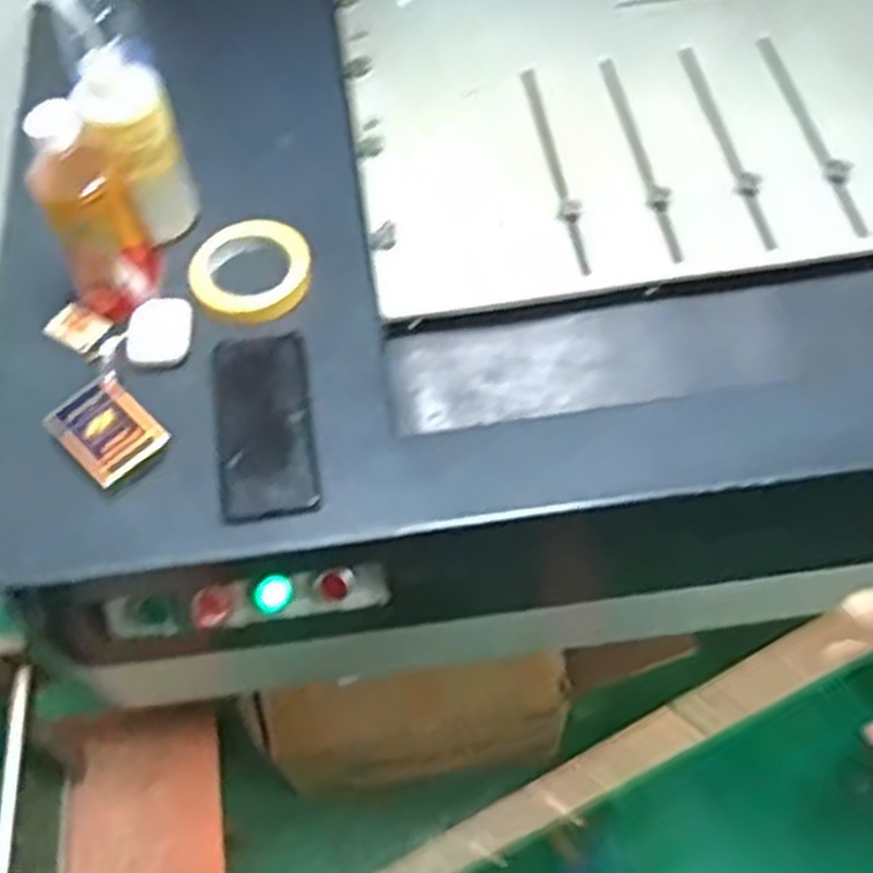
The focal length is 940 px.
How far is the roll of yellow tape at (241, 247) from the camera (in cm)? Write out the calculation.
Opposite edges: (187, 271), (312, 271)
True span across the view ~ 10.8 cm
Span in the image = 312 - 187 = 125 px
Depth = focal length * true span / span in the image = 940 * 10.8 / 125 = 81.2 cm
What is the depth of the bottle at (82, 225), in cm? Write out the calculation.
Opposite edges: (35, 106), (131, 315)
True span across the view ~ 18.3 cm
Span in the image = sqrt((131 - 35)**2 + (315 - 106)**2) = 230 px
Depth = focal length * true span / span in the image = 940 * 18.3 / 230 = 74.8 cm
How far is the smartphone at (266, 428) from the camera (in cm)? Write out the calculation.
Opposite edges: (253, 337), (272, 520)
True span across the view ~ 14.5 cm
Span in the image = sqrt((272 - 253)**2 + (520 - 337)**2) = 184 px
Depth = focal length * true span / span in the image = 940 * 14.5 / 184 = 74.1 cm
